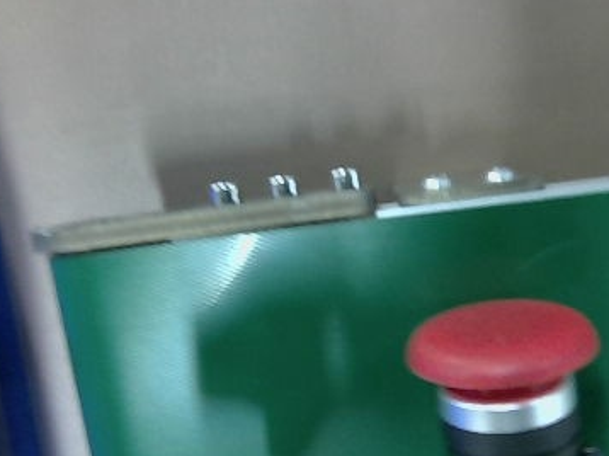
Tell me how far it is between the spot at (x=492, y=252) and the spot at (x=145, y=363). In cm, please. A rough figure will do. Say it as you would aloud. Nine centimetres
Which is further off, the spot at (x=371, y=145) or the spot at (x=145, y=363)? The spot at (x=371, y=145)
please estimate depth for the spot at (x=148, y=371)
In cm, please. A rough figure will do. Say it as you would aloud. Nineteen centimetres
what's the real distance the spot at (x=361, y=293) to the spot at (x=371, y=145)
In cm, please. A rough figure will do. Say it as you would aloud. Eight centimetres
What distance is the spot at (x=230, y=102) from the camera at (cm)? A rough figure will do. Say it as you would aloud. Twenty-five centimetres
